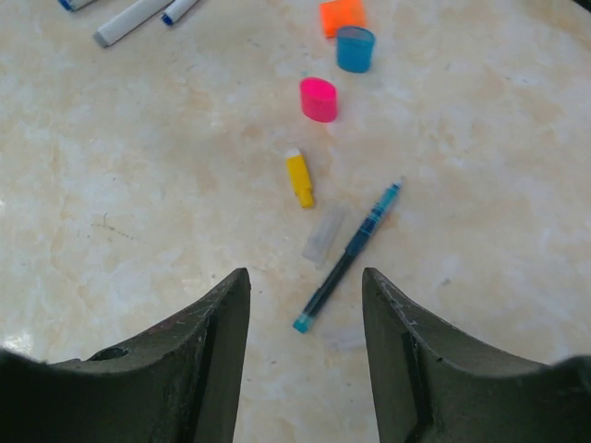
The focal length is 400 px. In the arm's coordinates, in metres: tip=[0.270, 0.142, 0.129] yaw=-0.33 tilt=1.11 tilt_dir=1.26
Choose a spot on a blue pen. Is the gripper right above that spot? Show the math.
Blue pen: pixel (301, 325)
Spot straight below the gripper: (313, 297)
Error right in the image ≈ -0.008 m
Error up in the image ≈ -0.017 m
Image right, in the arm's axes = (cos(yaw), sin(yaw)) = (cos(-0.33), sin(-0.33)) = (0.946, -0.324)
Image up, in the arm's axes = (-sin(yaw), cos(yaw)) = (0.324, 0.946)
Move = error right × image right + error up × image up = -0.008 × (0.946, -0.324) + (-0.017) × (0.324, 0.946) = (-0.013, -0.013) m
Goal = tip + move = (0.270, 0.142) + (-0.013, -0.013) = (0.257, 0.129) m
Length of the move = √((-0.013)² + (-0.013)²) = 0.018 m
Lined up (within 0.02 m)? 0.018 < 0.02, so yes
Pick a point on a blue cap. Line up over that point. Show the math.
Blue cap: pixel (355, 39)
Spot straight below the gripper: (313, 297)
Error right in the image ≈ 0.028 m
Error up in the image ≈ 0.168 m
Image right, in the arm's axes = (cos(yaw), sin(yaw)) = (cos(-0.33), sin(-0.33)) = (0.946, -0.324)
Image up, in the arm's axes = (-sin(yaw), cos(yaw)) = (0.324, 0.946)
Move = error right × image right + error up × image up = 0.028 × (0.946, -0.324) + 0.168 × (0.324, 0.946) = (0.081, 0.150) m
Goal = tip + move = (0.270, 0.142) + (0.081, 0.150) = (0.351, 0.292) m
Length of the move = √(0.081² + 0.150²) = 0.170 m
Already lined up (within 0.02 m)? 0.170 ≥ 0.02, so no
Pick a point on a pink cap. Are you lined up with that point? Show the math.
Pink cap: pixel (318, 91)
Spot straight below the gripper: (313, 297)
Error right in the image ≈ 0.002 m
Error up in the image ≈ 0.129 m
Image right, in the arm's axes = (cos(yaw), sin(yaw)) = (cos(-0.33), sin(-0.33)) = (0.946, -0.324)
Image up, in the arm's axes = (-sin(yaw), cos(yaw)) = (0.324, 0.946)
Move = error right × image right + error up × image up = 0.002 × (0.946, -0.324) + 0.129 × (0.324, 0.946) = (0.044, 0.121) m
Goal = tip + move = (0.270, 0.142) + (0.044, 0.121) = (0.314, 0.263) m
Length of the move = √(0.044² + 0.121²) = 0.129 m
Lined up (within 0.02 m)? 0.129 ≥ 0.02, so no
